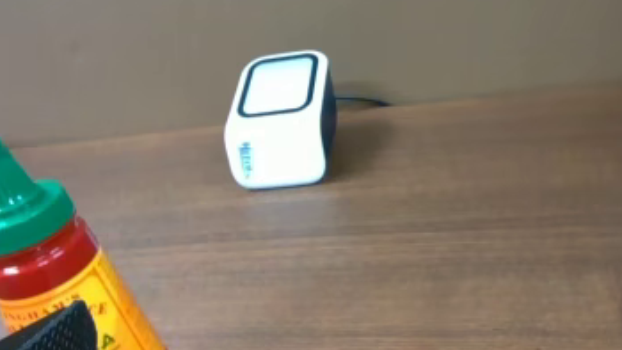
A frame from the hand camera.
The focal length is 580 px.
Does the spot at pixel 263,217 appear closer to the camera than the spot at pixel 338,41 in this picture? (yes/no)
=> Yes.
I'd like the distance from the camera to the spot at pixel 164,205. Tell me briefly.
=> 55.6 cm.
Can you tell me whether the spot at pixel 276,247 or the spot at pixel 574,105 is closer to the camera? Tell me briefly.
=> the spot at pixel 276,247
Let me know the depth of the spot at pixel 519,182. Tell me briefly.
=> It's roughly 45.1 cm from the lens.
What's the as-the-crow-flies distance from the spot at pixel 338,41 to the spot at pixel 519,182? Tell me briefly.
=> Best guess: 25.5 cm.
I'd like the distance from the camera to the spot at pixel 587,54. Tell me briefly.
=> It's roughly 55.0 cm from the lens.
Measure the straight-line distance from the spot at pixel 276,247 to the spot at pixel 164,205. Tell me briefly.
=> Roughly 15.1 cm.
